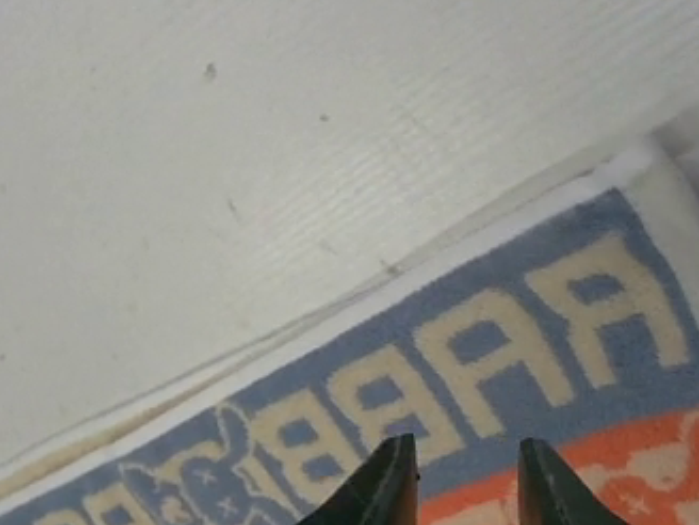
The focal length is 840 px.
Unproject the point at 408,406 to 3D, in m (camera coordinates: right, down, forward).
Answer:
(0.019, 0.045, 0.262)

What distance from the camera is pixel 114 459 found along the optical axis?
35.2 cm

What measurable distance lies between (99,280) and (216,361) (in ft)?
0.18

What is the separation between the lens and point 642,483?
8.70 inches

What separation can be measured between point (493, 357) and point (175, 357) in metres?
0.13

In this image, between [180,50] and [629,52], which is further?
[180,50]

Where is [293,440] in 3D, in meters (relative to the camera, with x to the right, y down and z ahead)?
(-0.019, 0.062, 0.293)

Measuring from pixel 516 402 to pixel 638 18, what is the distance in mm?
109

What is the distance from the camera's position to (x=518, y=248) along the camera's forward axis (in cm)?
22.7

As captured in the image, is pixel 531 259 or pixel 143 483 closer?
pixel 531 259

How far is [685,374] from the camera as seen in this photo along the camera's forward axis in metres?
0.20

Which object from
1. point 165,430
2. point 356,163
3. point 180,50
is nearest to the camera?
point 356,163

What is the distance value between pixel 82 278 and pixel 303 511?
0.12 meters

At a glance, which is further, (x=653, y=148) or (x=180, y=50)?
(x=180, y=50)

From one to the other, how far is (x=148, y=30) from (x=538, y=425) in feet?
0.55

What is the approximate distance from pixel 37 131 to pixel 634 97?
20.9 centimetres

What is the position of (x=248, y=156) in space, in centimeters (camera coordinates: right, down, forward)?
(-3.0, -3.2, 27.0)

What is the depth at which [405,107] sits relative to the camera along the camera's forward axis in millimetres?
236

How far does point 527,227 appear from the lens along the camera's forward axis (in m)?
0.23

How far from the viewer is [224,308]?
0.970 ft

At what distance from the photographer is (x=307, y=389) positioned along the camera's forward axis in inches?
11.10

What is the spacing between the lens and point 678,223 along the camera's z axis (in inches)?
7.87

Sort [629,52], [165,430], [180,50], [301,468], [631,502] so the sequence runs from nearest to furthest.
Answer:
1. [629,52]
2. [631,502]
3. [180,50]
4. [301,468]
5. [165,430]
